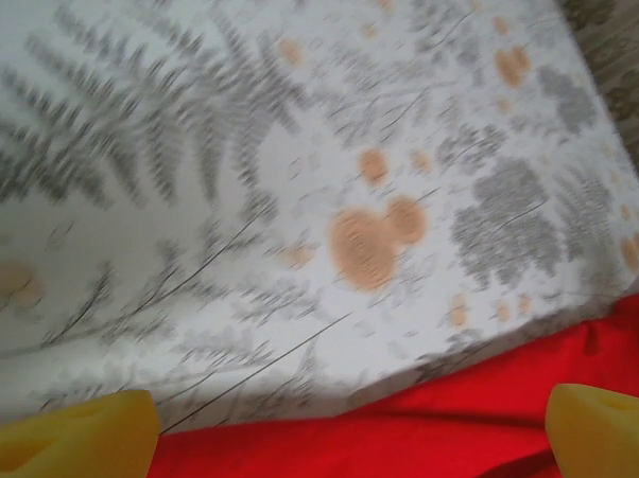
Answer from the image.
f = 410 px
Prompt: For the red cloth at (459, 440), what's the left/right correction for the gripper? A rough figure will do.
Response: 54 millimeters to the right

Prompt: Depth of the red cloth from the viewer? A rough figure will do.
Response: 200 millimeters

Prompt: Looking at this wrist-camera photo, should the end effector go up or down to be pointed right at the red cloth?
Response: down

